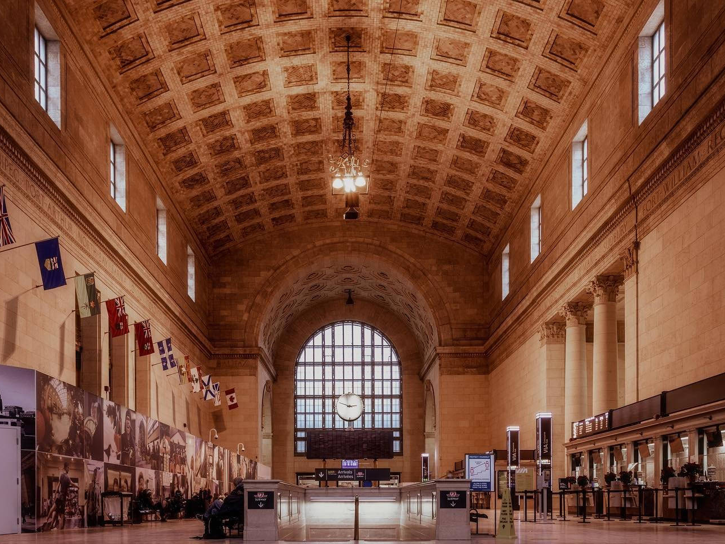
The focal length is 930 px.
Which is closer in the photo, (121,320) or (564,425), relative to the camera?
(121,320)

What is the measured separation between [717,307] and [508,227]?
2067 centimetres

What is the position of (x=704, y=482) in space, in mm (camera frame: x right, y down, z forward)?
(6098, 3745, 16652)

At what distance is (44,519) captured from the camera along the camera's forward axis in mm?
15604

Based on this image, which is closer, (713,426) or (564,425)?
(713,426)

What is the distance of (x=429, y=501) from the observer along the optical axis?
53.8 feet

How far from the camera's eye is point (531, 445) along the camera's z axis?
34.7 meters

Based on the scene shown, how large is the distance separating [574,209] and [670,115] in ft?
26.4

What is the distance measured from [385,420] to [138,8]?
37.1 meters

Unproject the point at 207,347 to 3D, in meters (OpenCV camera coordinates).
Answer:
(-6.87, 3.36, 41.40)

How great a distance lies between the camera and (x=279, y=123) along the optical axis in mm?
32166

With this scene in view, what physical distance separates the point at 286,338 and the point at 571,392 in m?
29.3

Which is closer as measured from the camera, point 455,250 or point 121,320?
point 121,320

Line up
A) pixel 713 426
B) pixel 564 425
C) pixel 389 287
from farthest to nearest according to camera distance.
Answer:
pixel 389 287, pixel 564 425, pixel 713 426

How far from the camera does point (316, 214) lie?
42038 millimetres

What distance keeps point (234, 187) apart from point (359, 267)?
10.6 meters

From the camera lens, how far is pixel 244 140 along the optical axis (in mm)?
32670

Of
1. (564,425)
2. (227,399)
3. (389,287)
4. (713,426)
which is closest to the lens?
(713,426)

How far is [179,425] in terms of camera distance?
112 ft

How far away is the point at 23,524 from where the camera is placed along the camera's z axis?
572 inches

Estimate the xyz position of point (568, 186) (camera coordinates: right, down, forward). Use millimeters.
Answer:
(6269, -2601, 28417)

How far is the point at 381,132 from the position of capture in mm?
33373

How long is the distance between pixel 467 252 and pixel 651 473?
24018 mm
